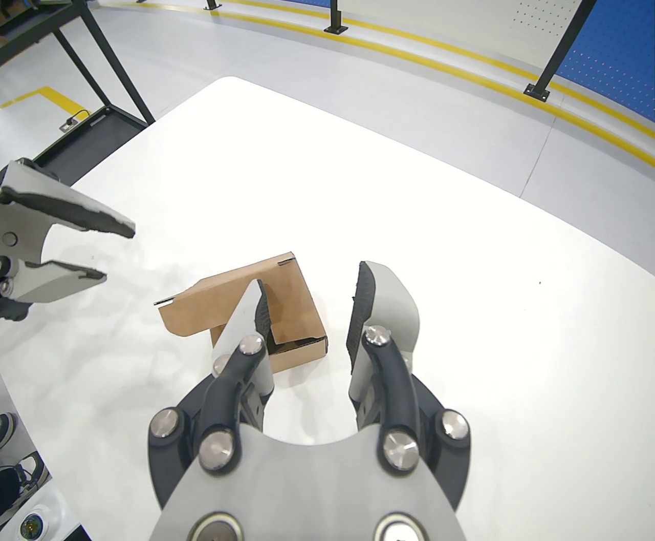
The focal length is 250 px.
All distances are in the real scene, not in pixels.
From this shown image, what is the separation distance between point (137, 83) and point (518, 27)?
249.0 cm

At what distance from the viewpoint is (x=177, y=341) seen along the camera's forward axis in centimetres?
27.4

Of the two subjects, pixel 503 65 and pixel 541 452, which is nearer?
pixel 541 452

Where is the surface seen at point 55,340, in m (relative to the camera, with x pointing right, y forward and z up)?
(-0.306, 0.284, -0.073)

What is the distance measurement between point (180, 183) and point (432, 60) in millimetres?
1977

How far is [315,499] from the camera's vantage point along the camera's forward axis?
0.177 ft

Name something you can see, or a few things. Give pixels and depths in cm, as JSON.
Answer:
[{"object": "carton", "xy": [225, 302], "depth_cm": 14.9}]

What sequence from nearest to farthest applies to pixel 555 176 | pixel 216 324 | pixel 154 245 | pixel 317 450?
pixel 317 450 → pixel 216 324 → pixel 154 245 → pixel 555 176

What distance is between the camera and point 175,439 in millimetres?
67

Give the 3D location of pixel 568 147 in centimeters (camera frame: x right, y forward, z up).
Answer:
(130.2, 116.1, 67.3)

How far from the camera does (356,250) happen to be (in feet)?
1.00

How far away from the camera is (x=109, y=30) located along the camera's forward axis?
2.27 meters

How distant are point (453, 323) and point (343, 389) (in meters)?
0.13

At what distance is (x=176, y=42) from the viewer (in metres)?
1.95

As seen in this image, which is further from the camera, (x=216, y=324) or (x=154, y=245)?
(x=154, y=245)

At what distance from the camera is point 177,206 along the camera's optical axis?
0.35 metres

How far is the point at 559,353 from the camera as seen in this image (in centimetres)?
24.0

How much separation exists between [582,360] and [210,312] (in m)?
0.35
